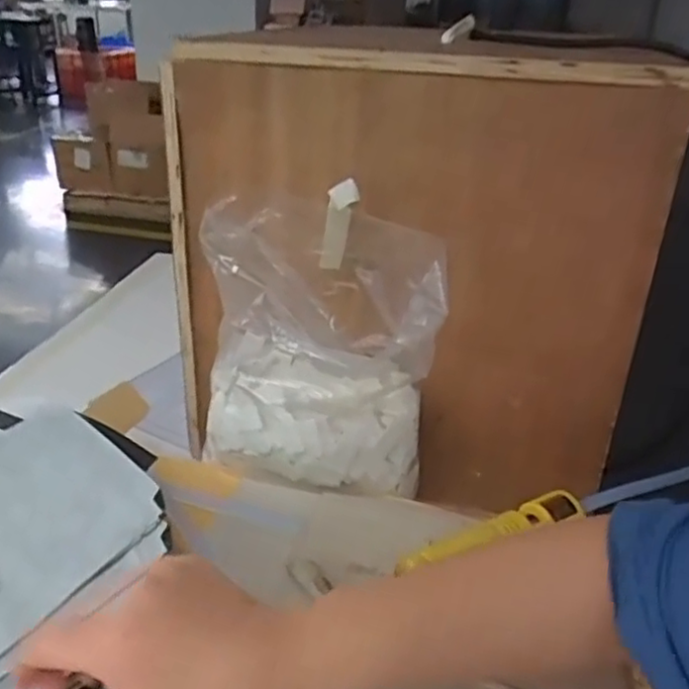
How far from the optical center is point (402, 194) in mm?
594

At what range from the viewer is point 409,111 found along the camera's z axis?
0.534 meters

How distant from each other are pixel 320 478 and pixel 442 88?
326mm

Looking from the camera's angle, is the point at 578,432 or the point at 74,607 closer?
the point at 74,607

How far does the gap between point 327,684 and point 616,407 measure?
0.396 m

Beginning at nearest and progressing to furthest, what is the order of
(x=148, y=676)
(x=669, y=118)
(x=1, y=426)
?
(x=148, y=676)
(x=1, y=426)
(x=669, y=118)

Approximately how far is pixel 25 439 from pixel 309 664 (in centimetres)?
24.5

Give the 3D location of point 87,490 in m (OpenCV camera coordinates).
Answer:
(-0.165, 0.094, 0.444)

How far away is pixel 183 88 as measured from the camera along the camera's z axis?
55.2 cm

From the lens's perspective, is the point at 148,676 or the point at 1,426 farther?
the point at 1,426

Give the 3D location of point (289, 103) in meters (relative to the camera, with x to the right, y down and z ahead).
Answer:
(-0.043, -0.187, 0.534)

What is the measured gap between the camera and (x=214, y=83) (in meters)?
0.546

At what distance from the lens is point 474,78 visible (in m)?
0.515

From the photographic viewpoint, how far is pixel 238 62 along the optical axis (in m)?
0.540

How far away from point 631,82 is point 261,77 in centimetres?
27.6

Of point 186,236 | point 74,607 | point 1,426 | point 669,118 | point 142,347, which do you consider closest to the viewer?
point 74,607

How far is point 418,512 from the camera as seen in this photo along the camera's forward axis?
587 mm

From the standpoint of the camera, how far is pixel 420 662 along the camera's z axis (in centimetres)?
34.3

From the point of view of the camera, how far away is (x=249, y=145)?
54.9cm

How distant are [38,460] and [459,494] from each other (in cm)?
39.3

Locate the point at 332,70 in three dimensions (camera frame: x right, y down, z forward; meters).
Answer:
(-0.009, -0.209, 0.527)

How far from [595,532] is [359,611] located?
159 mm

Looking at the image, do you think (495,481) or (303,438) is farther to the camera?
(495,481)
